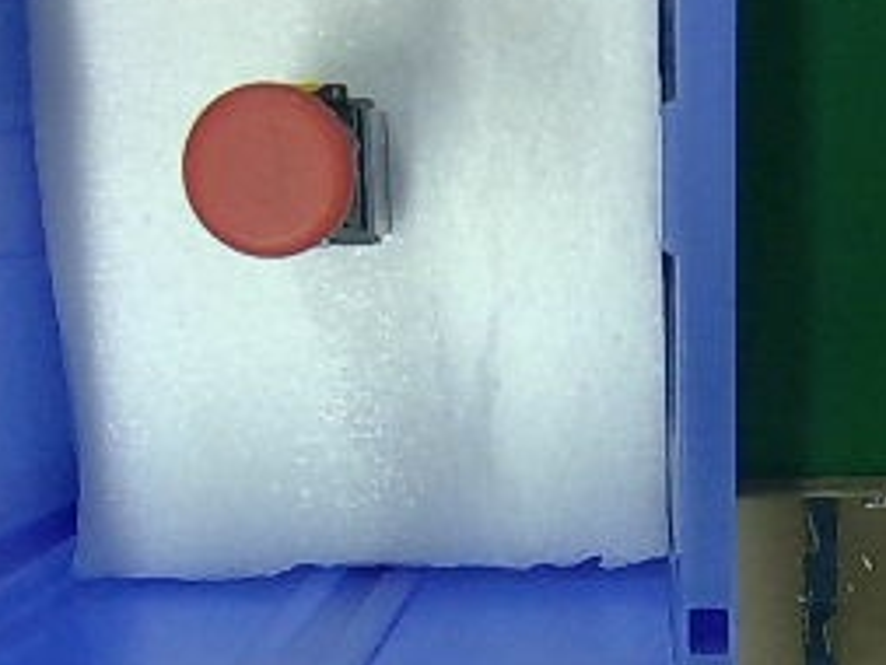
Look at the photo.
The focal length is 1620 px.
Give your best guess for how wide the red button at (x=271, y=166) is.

approx. 38 mm

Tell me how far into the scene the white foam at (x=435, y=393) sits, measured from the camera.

approx. 444 mm

